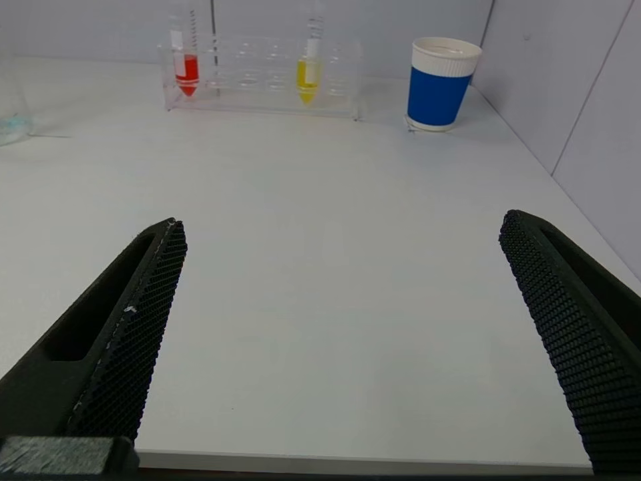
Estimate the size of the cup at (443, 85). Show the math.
Actual size ≈ 11.1 cm
Edges: (440, 131), (448, 38)
Apparent size = √((448 - 440)² + (131 - 38)²) = 93 px
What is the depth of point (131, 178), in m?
0.40
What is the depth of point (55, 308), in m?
0.27
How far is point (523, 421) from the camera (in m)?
0.23
